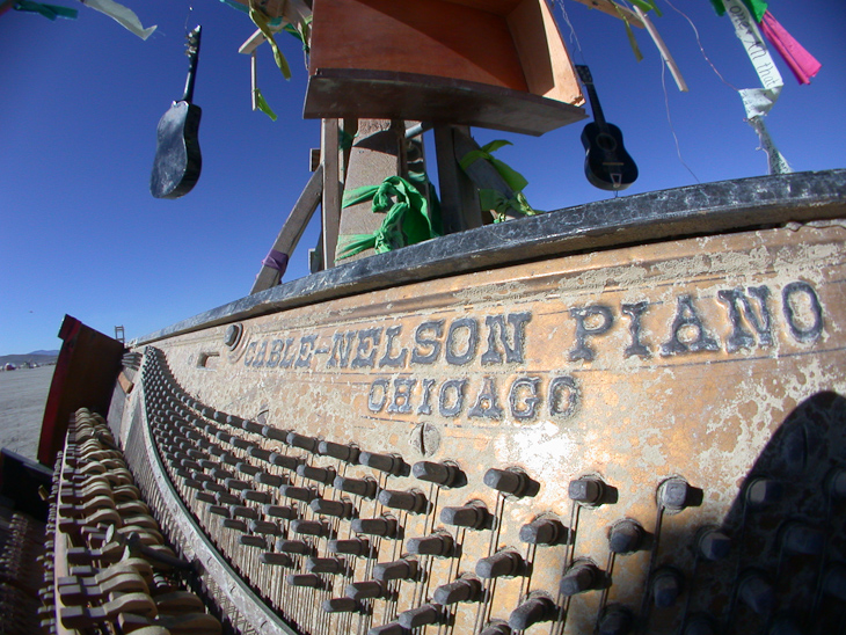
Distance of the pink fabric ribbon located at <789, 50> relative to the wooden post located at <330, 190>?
5.4 ft
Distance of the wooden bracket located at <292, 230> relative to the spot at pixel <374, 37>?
2.2 ft
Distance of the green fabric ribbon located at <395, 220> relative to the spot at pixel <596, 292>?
2.6 ft
